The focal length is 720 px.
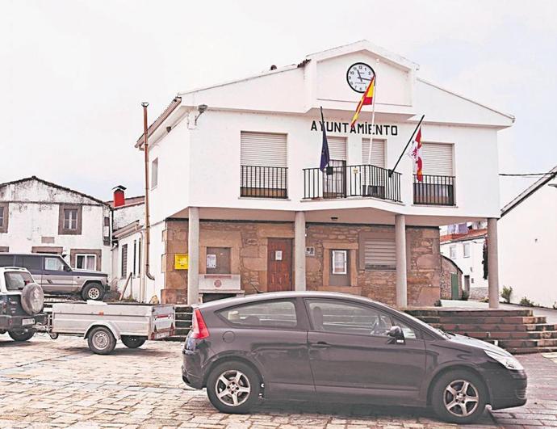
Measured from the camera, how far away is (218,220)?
22.1 m

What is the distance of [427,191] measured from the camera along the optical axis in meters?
21.8

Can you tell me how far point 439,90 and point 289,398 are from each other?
1544 centimetres

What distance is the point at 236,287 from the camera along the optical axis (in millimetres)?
21750

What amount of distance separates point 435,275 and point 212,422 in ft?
54.3

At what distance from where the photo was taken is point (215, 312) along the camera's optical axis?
876cm

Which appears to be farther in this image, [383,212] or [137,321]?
[383,212]

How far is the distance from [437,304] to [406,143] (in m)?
5.49

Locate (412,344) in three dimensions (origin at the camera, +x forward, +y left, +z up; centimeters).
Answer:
(830, -156, -151)

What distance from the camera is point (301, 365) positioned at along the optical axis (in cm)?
832

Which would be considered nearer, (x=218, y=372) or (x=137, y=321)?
(x=218, y=372)

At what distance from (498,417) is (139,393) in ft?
15.4

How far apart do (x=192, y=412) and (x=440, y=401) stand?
2.89 m

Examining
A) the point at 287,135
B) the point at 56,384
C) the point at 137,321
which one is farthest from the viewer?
the point at 287,135

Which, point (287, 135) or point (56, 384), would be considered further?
point (287, 135)

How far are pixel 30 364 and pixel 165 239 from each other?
990 centimetres

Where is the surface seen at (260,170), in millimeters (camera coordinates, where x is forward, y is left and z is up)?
(20391, 516, 1262)

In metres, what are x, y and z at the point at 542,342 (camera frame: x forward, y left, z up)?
(17.72, -6.53, -3.17)

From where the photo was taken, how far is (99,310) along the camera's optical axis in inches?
569

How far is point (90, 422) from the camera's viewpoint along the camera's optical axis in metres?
7.77

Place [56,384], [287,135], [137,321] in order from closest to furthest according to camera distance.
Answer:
[56,384] → [137,321] → [287,135]

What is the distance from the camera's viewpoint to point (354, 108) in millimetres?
20344

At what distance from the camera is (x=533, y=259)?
3297 cm
